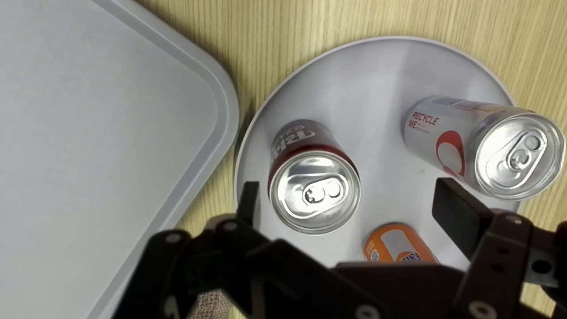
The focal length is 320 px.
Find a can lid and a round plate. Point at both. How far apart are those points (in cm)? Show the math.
Can lid: at (316, 182), depth ≈ 18.9 cm
Round plate: at (353, 91), depth ≈ 27.8 cm
Offset across the image ≈ 8.1 cm
Depth offset = 27.8 − 18.9 = 8.9 cm
Distance = √(offset across the image² + depth offset²) = √(8.1² + 8.9²) = 12.0 cm
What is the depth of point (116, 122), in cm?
27.7
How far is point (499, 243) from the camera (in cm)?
9.3
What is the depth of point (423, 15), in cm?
26.7
